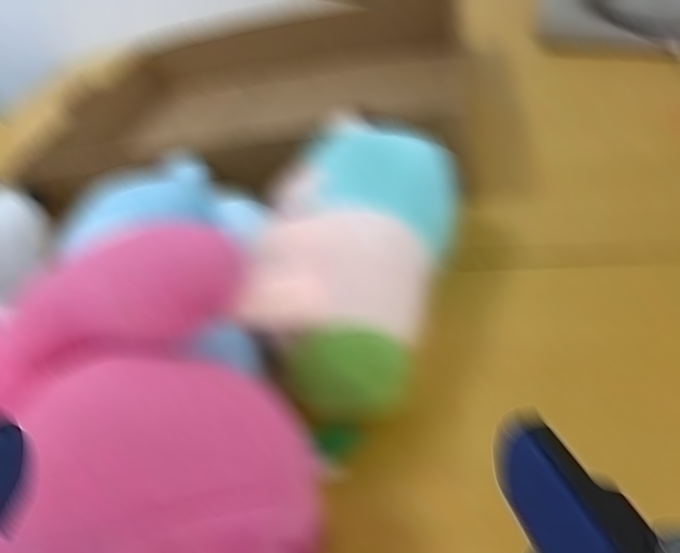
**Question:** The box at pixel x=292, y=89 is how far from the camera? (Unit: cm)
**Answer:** 69.7 cm

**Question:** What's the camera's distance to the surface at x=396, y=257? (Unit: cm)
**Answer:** 29.2 cm

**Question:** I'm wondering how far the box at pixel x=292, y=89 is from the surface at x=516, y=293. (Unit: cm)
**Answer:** 47.0 cm

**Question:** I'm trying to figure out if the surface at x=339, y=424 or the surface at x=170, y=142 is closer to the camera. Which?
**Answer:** the surface at x=339, y=424

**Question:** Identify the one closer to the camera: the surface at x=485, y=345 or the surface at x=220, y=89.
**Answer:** the surface at x=485, y=345

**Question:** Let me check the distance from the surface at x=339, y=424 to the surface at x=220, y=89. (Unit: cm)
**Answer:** 61.5 cm

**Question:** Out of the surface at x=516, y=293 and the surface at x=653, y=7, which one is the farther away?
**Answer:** the surface at x=653, y=7

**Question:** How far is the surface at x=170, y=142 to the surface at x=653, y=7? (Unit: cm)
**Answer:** 64.1 cm

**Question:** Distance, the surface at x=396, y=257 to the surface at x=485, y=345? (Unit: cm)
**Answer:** 7.4 cm

